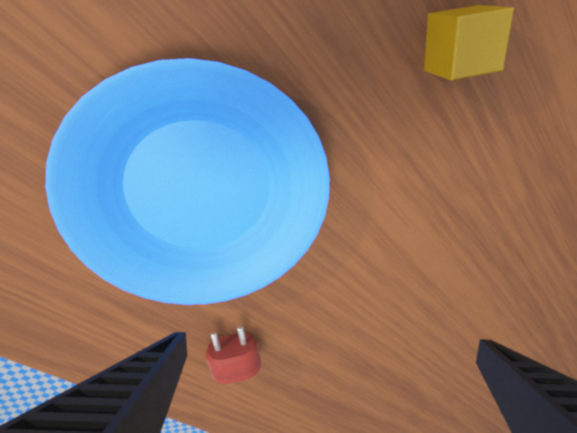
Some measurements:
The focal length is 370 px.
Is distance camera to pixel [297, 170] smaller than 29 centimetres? Yes
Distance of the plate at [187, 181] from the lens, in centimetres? 21.5 centimetres
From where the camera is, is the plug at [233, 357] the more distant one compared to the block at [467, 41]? Yes
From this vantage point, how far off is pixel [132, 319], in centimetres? 26.3 centimetres
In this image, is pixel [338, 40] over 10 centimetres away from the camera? Yes
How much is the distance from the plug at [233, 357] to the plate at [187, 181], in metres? 0.134 metres
